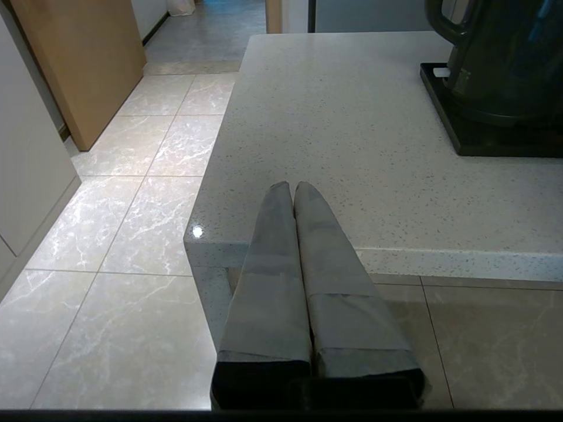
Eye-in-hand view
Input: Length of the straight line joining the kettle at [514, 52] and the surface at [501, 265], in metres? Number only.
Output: 0.27
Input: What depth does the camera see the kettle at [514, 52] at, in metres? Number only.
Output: 0.47
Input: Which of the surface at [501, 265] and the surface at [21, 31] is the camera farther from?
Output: surface at [21, 31]
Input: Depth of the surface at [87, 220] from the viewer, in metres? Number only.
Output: 1.65
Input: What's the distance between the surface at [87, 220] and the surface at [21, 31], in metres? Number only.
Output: 0.93
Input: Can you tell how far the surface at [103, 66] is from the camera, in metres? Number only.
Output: 2.29
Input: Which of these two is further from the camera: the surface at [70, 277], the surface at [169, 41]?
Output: surface at [169, 41]
